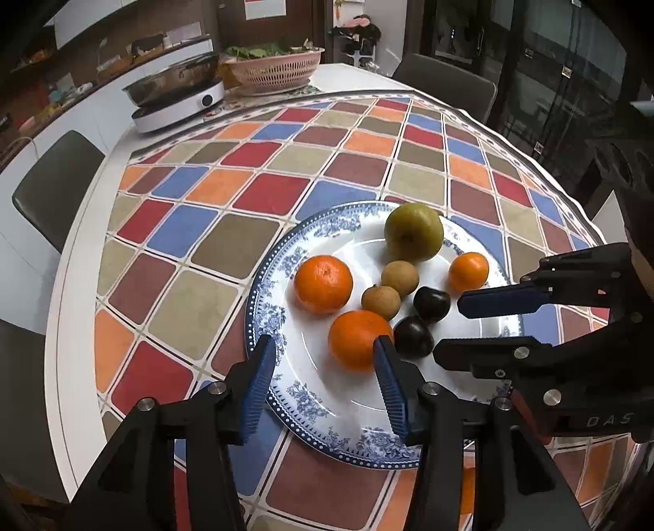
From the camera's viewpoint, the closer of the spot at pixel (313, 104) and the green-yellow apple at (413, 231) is the green-yellow apple at (413, 231).
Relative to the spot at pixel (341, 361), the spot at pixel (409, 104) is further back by 12.2 inches.
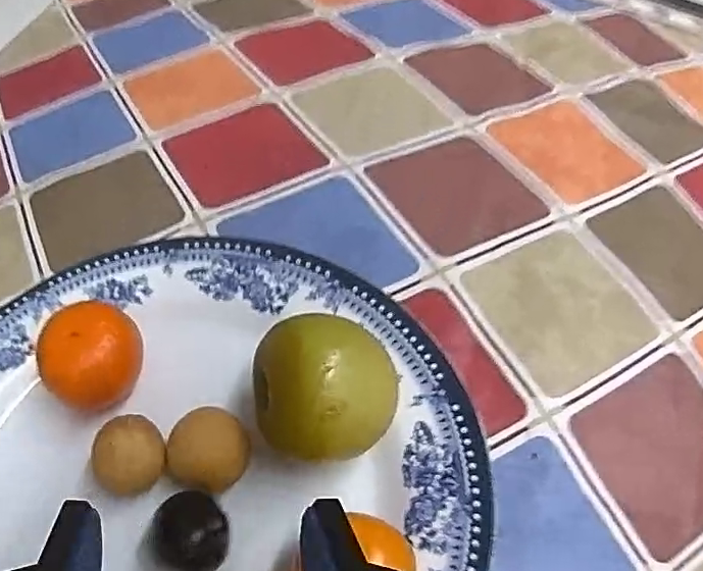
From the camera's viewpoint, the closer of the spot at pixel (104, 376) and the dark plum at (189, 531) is the dark plum at (189, 531).
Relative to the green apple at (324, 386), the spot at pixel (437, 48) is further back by 7.8 inches.
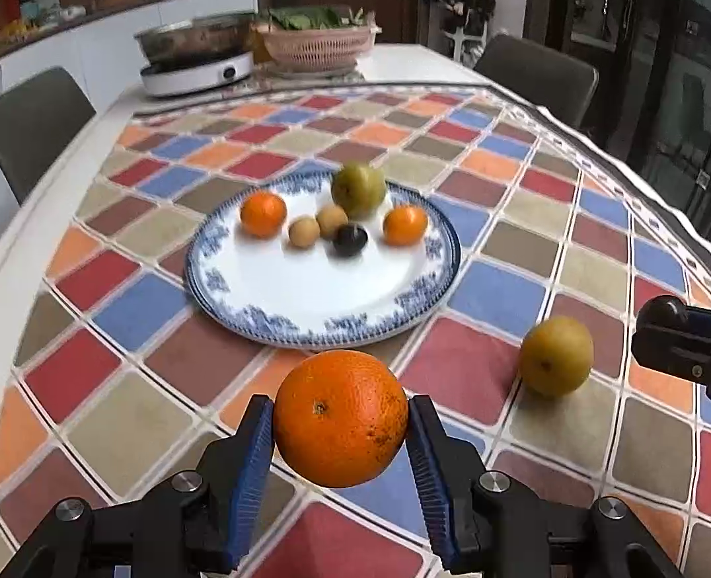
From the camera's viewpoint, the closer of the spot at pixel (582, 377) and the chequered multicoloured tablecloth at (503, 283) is the spot at pixel (582, 377).
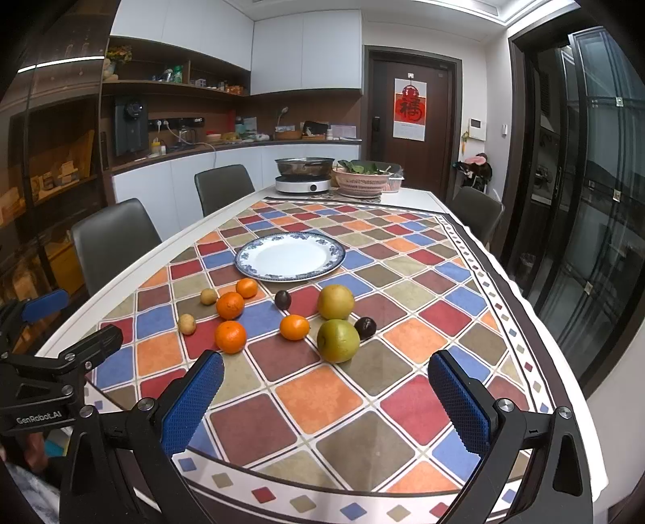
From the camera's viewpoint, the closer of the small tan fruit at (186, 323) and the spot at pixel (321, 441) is the spot at pixel (321, 441).
